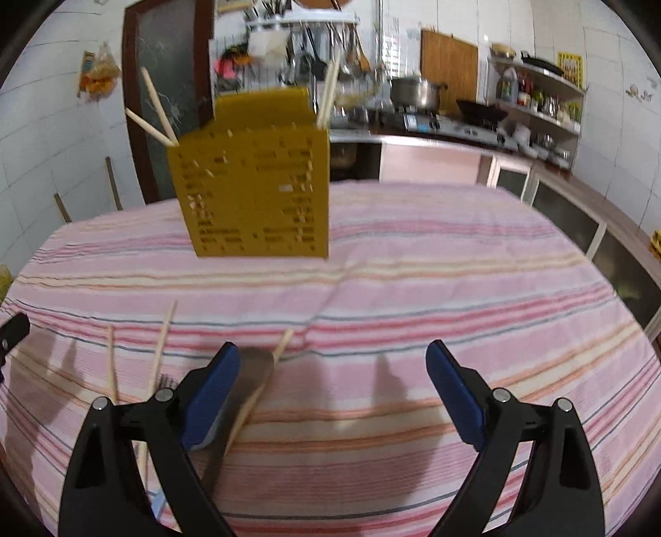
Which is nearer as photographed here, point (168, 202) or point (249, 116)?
point (249, 116)

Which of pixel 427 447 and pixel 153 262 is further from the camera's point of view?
pixel 153 262

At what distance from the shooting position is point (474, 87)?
1.154 meters

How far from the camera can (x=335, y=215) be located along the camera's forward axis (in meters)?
0.313

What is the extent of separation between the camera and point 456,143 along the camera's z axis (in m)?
0.908

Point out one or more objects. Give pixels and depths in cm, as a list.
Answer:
- flat metal utensil (252, 371): 15.3 cm
- pink striped cloth (413, 289): 21.4 cm
- stove (450, 124): 91.2 cm
- yellow perforated utensil holder (256, 181): 20.6 cm

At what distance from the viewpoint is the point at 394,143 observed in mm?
879

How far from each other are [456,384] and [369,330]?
0.103 meters

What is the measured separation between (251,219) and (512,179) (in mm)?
1375

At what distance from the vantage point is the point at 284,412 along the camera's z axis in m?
0.133

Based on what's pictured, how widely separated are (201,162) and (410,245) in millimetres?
224

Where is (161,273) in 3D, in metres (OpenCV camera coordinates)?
(-0.183, 0.002, 0.231)

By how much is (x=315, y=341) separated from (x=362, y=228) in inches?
6.32

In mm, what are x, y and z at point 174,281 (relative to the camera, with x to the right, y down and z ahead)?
(-158, 10, 223)

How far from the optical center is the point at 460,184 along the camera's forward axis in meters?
0.412

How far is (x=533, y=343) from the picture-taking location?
15.8 cm

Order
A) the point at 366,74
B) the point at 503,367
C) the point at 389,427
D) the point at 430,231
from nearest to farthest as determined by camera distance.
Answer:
1. the point at 389,427
2. the point at 503,367
3. the point at 430,231
4. the point at 366,74

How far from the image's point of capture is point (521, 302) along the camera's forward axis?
195 millimetres
